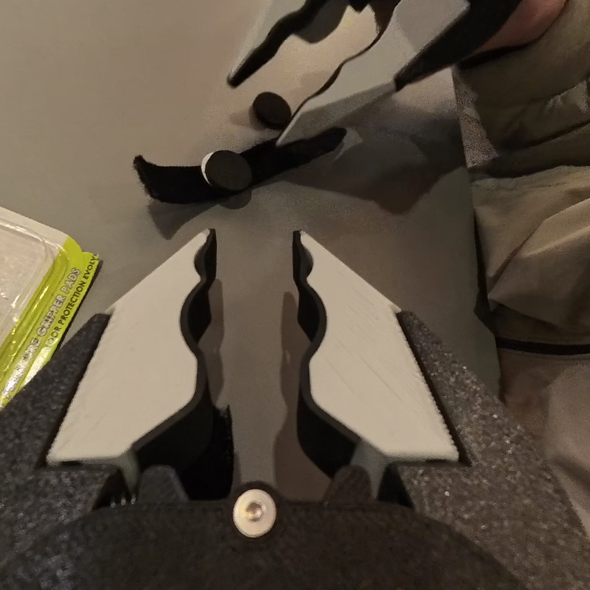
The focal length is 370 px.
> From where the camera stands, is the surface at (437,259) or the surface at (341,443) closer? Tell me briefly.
The surface at (341,443) is nearer.
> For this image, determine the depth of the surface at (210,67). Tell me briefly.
That's 22.3 cm.
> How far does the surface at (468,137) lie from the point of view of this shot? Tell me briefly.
The camera is 31.9 cm from the surface at (468,137).
